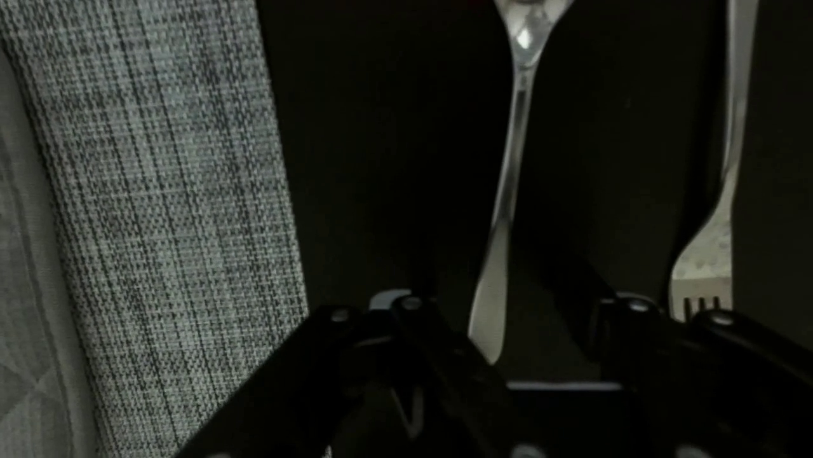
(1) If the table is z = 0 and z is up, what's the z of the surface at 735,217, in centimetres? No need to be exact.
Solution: 0 centimeters
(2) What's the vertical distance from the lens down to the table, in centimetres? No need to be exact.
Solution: 16 centimeters
